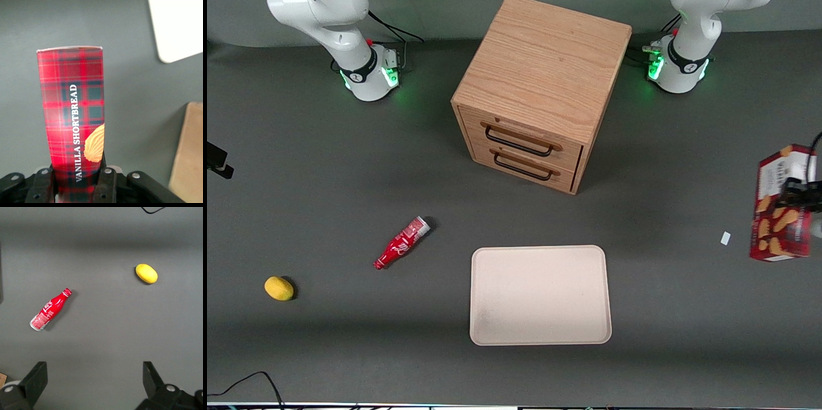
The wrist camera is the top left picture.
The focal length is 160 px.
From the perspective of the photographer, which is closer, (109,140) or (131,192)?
(131,192)

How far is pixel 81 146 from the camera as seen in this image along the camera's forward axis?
0.363ft

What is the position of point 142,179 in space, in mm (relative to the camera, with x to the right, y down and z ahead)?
(25, 49, 104)

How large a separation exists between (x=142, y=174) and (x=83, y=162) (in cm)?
4.0

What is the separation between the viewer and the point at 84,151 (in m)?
0.112

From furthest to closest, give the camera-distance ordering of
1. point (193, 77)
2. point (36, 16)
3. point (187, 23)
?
1. point (193, 77)
2. point (187, 23)
3. point (36, 16)

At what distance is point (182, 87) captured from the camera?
1.844 ft

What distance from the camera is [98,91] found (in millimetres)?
105

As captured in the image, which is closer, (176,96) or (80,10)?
(80,10)

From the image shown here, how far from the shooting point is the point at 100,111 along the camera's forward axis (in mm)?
109

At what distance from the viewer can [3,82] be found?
473 millimetres

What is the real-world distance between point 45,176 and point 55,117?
0.041 meters

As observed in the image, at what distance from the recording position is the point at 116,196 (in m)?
0.096

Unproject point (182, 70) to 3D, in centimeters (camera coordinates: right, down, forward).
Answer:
(25.8, -10.1, 54.3)

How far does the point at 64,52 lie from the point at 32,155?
55.2 cm

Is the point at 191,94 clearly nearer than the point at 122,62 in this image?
No

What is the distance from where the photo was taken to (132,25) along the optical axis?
483 millimetres

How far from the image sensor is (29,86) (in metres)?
0.489

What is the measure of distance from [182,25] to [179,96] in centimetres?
22.0

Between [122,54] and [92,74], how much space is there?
1.393ft

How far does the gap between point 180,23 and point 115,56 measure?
0.698 feet

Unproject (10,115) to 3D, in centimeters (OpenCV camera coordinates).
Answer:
(-29.3, 4.5, 50.5)

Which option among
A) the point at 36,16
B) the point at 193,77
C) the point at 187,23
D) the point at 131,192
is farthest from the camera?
the point at 193,77
